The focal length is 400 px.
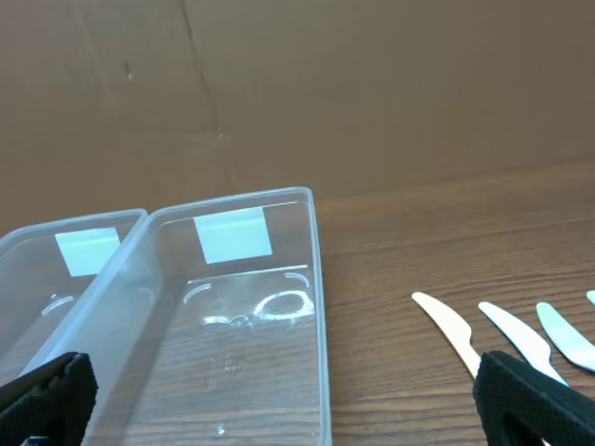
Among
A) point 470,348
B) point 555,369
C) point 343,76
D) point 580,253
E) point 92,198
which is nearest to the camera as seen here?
point 555,369

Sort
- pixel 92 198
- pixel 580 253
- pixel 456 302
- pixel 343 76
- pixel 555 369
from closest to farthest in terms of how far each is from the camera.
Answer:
1. pixel 555 369
2. pixel 456 302
3. pixel 580 253
4. pixel 343 76
5. pixel 92 198

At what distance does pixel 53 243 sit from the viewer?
0.48 m

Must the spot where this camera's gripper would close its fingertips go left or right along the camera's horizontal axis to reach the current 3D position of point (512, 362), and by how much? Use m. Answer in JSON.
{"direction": "right", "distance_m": 0.049}

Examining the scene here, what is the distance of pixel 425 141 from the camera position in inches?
23.81

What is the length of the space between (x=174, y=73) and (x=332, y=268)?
0.34 m

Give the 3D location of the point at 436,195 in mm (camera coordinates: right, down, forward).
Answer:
(201, -41, 591)

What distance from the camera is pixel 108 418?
33.1 centimetres

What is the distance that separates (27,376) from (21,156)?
0.66 m

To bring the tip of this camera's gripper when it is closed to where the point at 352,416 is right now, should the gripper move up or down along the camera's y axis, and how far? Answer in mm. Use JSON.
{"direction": "down", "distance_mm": 110}

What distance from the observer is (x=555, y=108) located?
1.920ft

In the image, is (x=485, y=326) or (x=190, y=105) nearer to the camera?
(x=485, y=326)

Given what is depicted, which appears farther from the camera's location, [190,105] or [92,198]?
[92,198]

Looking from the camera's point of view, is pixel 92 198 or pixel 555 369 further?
pixel 92 198

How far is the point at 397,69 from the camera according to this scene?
0.56 meters

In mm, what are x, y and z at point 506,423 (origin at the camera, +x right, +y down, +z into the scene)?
(43, 41, 85)

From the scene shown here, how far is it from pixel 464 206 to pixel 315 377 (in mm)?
334

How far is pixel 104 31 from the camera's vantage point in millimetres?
523

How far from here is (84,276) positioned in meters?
0.51

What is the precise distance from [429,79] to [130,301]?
1.562ft

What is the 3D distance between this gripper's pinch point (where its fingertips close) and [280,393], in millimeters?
254

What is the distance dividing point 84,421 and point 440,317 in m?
0.34

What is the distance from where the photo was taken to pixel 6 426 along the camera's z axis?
0.213 feet

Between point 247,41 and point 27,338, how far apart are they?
1.498 feet

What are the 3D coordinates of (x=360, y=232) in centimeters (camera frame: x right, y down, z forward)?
(8.2, 1.2, 53.5)

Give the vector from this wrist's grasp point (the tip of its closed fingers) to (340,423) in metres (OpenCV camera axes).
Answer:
(0.036, 0.113, 0.202)

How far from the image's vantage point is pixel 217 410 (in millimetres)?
319
